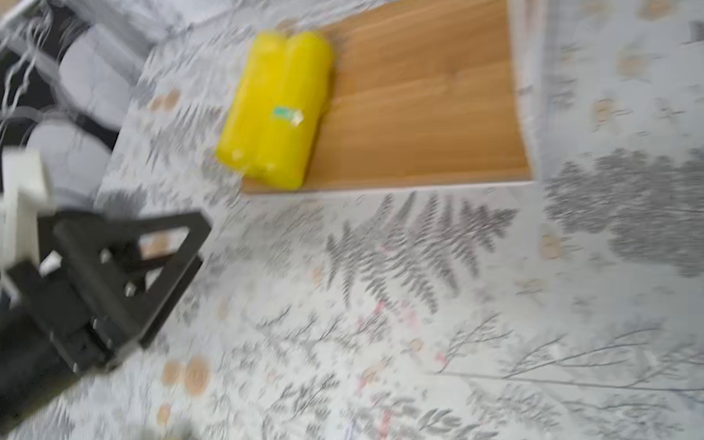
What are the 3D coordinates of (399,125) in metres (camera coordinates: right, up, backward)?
(0.039, 0.074, -0.346)

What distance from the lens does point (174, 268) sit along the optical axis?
0.705 feet

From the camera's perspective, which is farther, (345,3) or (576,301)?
(345,3)

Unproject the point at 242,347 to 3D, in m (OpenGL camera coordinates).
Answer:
(-0.106, -0.116, -0.352)

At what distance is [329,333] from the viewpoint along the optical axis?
12.41 inches

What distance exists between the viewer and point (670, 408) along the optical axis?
0.21m

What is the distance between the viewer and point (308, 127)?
36.8 centimetres

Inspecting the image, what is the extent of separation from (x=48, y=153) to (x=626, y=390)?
770mm

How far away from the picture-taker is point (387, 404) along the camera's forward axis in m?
0.27

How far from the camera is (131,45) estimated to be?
69.6 cm

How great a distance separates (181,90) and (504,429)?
580 mm

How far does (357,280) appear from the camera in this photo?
32.2 cm

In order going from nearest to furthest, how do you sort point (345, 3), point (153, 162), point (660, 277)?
point (660, 277) → point (345, 3) → point (153, 162)

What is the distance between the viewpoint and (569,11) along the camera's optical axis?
323 millimetres

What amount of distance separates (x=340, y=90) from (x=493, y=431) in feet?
1.01

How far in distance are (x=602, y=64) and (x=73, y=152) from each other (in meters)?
0.73

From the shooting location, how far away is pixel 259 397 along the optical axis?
0.32 meters

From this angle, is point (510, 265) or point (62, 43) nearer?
point (510, 265)

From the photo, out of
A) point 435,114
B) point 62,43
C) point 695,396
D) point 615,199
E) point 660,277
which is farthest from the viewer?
point 62,43

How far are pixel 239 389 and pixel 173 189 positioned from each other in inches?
11.07

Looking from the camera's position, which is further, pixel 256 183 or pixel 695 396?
pixel 256 183

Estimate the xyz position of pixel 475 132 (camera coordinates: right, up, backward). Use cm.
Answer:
(9.2, 6.0, -30.8)

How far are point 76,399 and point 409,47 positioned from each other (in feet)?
1.79
